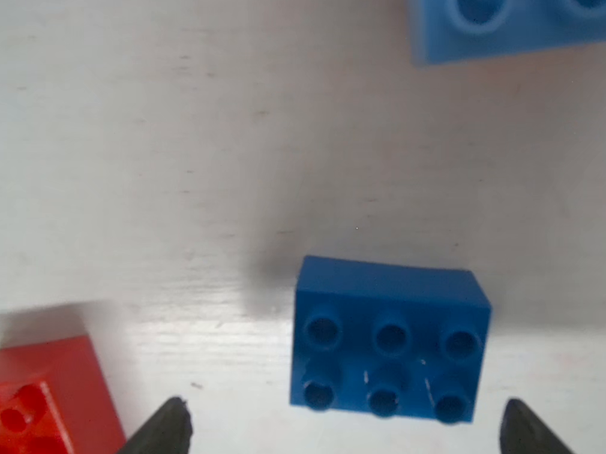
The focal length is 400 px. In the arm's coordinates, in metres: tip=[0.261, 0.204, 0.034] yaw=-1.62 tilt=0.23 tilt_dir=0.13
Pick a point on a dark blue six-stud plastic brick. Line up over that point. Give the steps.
Dark blue six-stud plastic brick: at (386, 339)
Going straight down, the gripper lands at: (339, 400)
Error right in the picture ≈ 0.011 m
Error up in the picture ≈ 0.015 m
Picture right, in the arm's axes = (cos(yaw), sin(yaw)) = (cos(-1.62), sin(-1.62)) = (-0.049, -0.999)
Picture up, in the arm's axes = (-sin(yaw), cos(yaw)) = (0.999, -0.049)
Move = error right * picture right + error up * picture up = 0.011 * (-0.049, -0.999) + 0.015 * (0.999, -0.049) = (0.014, -0.012) m
New position = tip + move = (0.261, 0.204) + (0.014, -0.012) = (0.275, 0.192) m
Length of the move = sqrt(0.014^2 + (-0.012)^2) = 0.018 m
Already lined up (within 0.02 m)? 0.018 < 0.02, so yes
